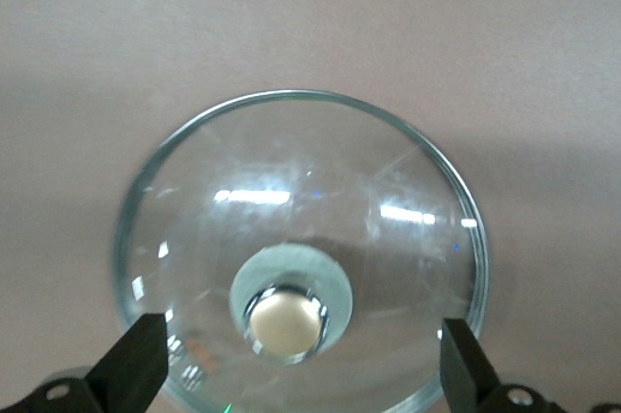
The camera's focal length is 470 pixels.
Is 200 mm more than the distance from the fingertips to the beige knob at (286,319)?
Answer:
Yep.
